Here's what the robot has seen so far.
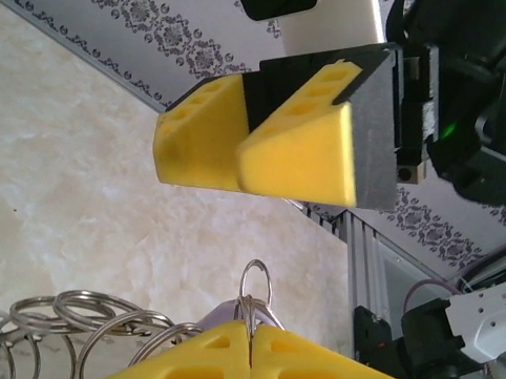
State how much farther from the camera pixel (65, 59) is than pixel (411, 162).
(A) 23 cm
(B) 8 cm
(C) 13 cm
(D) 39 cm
D
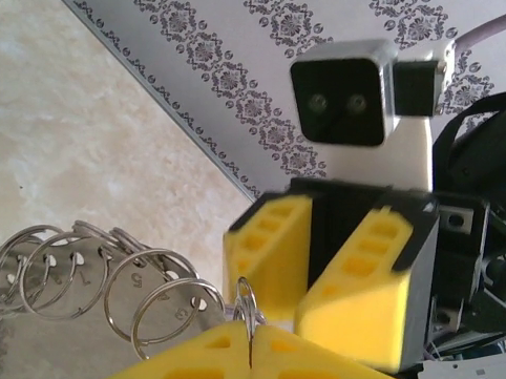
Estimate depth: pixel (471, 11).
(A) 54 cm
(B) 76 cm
A
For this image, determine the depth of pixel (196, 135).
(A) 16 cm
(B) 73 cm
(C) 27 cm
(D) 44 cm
B
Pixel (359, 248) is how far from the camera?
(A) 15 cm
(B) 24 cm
A
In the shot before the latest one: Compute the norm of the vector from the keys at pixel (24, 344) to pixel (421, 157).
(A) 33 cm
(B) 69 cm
A
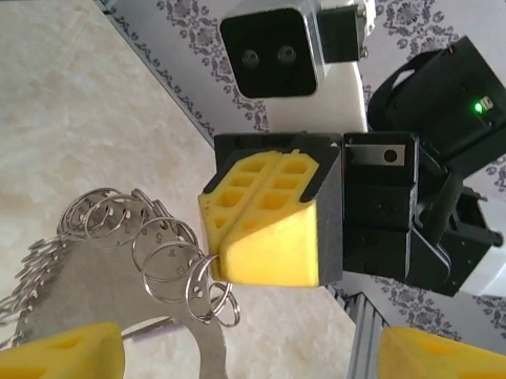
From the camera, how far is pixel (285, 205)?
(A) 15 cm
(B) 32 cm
A
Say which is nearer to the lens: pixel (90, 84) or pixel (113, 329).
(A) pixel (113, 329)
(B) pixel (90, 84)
A
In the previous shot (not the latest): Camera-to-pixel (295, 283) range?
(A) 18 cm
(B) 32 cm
A
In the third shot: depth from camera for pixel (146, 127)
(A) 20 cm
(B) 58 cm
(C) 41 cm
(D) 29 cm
B
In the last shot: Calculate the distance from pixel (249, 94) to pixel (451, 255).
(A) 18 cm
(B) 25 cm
A
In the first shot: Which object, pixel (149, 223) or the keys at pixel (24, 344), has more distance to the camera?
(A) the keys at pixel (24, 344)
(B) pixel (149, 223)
B
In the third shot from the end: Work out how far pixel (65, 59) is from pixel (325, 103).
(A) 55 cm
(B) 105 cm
A
